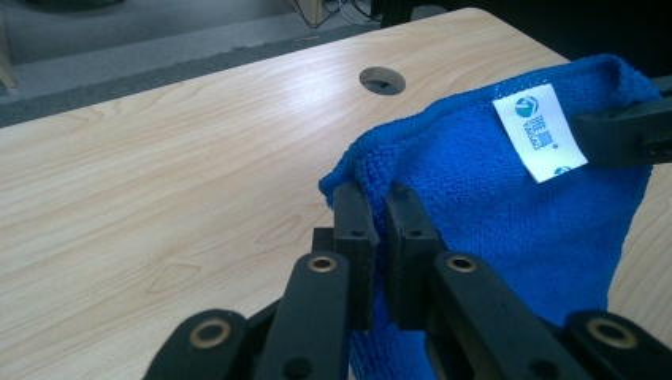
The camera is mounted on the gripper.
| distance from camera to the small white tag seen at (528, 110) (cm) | 13 |
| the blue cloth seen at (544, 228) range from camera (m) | 0.13 |
